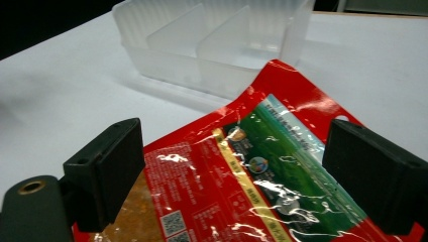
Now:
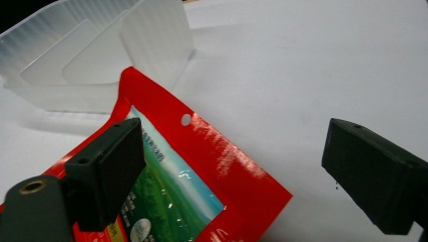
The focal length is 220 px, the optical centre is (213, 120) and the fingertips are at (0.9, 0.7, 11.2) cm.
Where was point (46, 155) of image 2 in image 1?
[152, 116]
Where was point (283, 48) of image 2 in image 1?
[395, 80]
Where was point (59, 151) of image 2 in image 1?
[164, 115]
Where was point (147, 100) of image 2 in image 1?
[293, 93]
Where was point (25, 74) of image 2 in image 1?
[151, 37]
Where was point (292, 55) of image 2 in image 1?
[406, 88]
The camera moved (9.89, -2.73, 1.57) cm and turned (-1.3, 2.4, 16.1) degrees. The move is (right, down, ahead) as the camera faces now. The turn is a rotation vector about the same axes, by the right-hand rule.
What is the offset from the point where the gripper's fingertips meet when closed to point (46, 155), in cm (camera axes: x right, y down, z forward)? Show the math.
Match in image 1: (152, 116)
Lens distortion: small
Corrected for the turn = (152, 116) rotated by (1.3, -2.4, -16.1) degrees = (143, 130)
Shift in x = 143 − 46 = 97 px
Pixels from centre = 143 − 213 = -70 px
Depth = (focal length × move right − pixels from centre × move ahead) ÷ shift = (220 × 9.89 − (-70) × 1.57) ÷ 97 = (2175.8 − (-109.9)) ÷ 97 = 2285.7 ÷ 97 = 23.6 cm
Right of the camera ≈ -18.1 cm
Down from the camera ≈ 3.8 cm
From the fingertips = (right, down, depth) − fingertips = (-18.1, 3.8, 23.6) − (0.9, 0.7, 11.2) = (-19.0, 3.1, 12.4) cm
Between the fingers? no
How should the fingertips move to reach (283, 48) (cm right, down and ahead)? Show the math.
Match in image 1: (395, 80)
Lens distortion: small
Corrected for the turn = (395, 80) rotated by (1.3, -2.4, -16.1) degrees = (363, 30)
Shift in x = 363 − 283 = 80 px
Pixels from centre = 363 − 213 = 150 px
Depth = (focal length × move right − pixels from centre × move ahead) ÷ shift = (220 × 9.89 − 150 × 1.57) ÷ 80 = (2175.8 − 235.5) ÷ 80 = 1940.3 ÷ 80 = 24.3 cm
Right of the camera = (x − centre x) × depth ÷ focal length = (283 − 213) × 24.3 ÷ 220 = 7.7 cm
Down from the camera = (y − centre y) × depth ÷ focal length = (48 − 120) × 24.3 ÷ 220 = -8.0 cm
From the fingertips = (right, down, depth) − fingertips = (7.7, -8.0, 24.3) − (0.9, 0.7, 11.2) = (6.8, -8.7, 13.1) cm
Between the fingers? no
